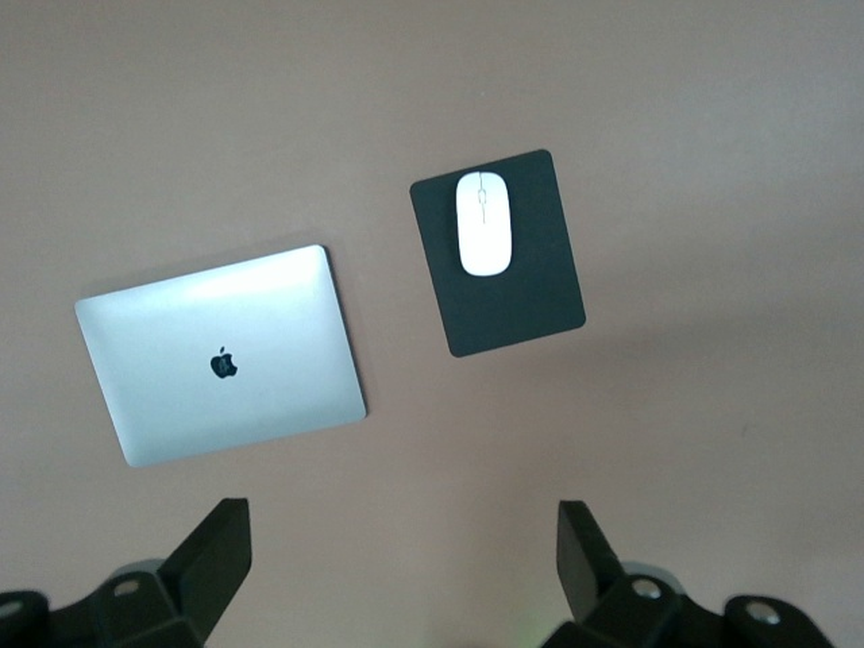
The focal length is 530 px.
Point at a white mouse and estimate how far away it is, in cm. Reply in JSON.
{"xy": [481, 189], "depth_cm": 56.8}
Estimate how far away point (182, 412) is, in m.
0.627
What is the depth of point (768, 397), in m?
0.631
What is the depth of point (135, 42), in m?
0.569
